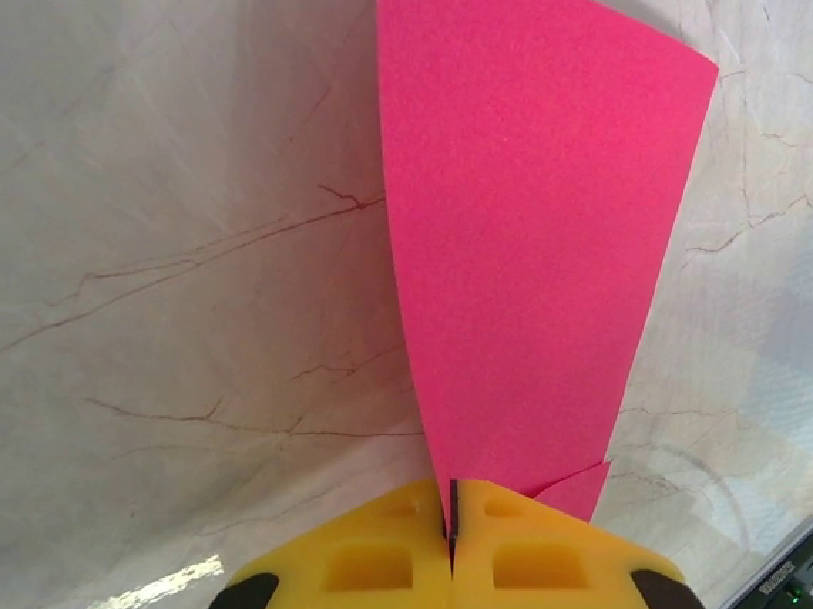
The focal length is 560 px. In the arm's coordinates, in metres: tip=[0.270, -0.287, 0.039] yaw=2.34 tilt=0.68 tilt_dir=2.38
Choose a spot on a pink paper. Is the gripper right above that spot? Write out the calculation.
Pink paper: at (543, 115)
Going straight down, the gripper lands at: (381, 444)
Offset right in the image: about 0.037 m
Offset up in the image: about 0.058 m
Image right, in the arm's axes = (cos(yaw), sin(yaw)) = (cos(2.34), sin(2.34)) = (-0.696, 0.718)
Image up, in the arm's axes = (-sin(yaw), cos(yaw)) = (-0.718, -0.696)
Move = offset right * image right + offset up * image up = 0.037 * (-0.696, 0.718) + 0.058 * (-0.718, -0.696) = (-0.067, -0.014) m
Goal = tip + move = (0.270, -0.287) + (-0.067, -0.014) = (0.203, -0.301) m
Distance to move = sqrt((-0.067)^2 + (-0.014)^2) = 0.068 m
Lined up (within 0.02 m)? 0.068 >= 0.02, so no
